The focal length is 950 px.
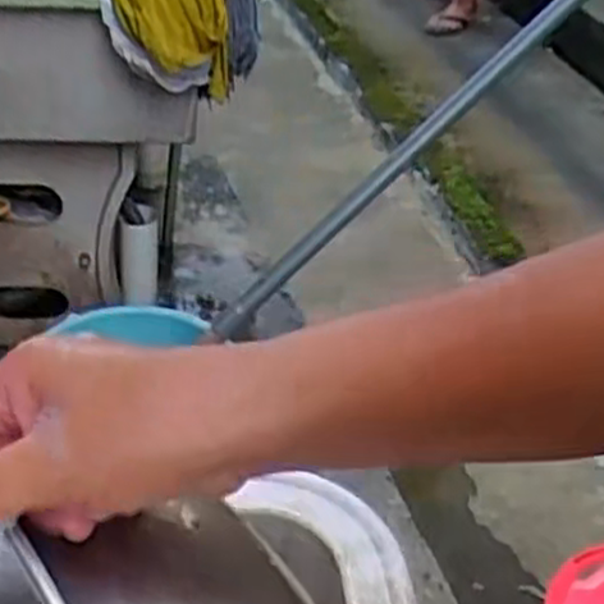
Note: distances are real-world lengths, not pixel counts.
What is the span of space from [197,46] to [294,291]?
0.733m

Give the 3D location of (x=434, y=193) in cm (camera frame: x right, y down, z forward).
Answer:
(29.8, -24.4, 219.1)

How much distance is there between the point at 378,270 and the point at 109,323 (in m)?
0.795

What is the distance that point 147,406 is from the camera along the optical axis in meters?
0.298

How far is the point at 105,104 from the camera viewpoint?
1.320m

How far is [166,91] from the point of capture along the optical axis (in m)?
1.315

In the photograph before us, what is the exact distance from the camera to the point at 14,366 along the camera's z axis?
0.314 meters

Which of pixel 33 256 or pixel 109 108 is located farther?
pixel 33 256

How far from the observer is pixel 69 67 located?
1.251 meters

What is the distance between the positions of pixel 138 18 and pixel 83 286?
550 mm

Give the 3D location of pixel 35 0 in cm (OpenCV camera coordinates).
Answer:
(-32.8, -37.0, 116.7)

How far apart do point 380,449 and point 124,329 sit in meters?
1.136

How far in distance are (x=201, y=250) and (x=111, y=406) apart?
1769 millimetres

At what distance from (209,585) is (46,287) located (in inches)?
52.53

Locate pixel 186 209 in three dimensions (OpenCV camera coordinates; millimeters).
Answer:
(-260, -207, 2128)

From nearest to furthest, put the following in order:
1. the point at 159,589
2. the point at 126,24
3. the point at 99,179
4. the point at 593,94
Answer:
the point at 159,589 < the point at 126,24 < the point at 99,179 < the point at 593,94

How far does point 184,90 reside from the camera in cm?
131.8

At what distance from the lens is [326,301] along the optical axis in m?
2.044

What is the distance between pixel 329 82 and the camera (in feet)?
9.390

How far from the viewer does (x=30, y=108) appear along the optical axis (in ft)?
4.322

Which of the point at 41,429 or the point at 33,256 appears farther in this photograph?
the point at 33,256

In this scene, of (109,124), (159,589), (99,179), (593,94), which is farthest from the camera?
(593,94)

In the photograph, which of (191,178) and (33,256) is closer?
(33,256)
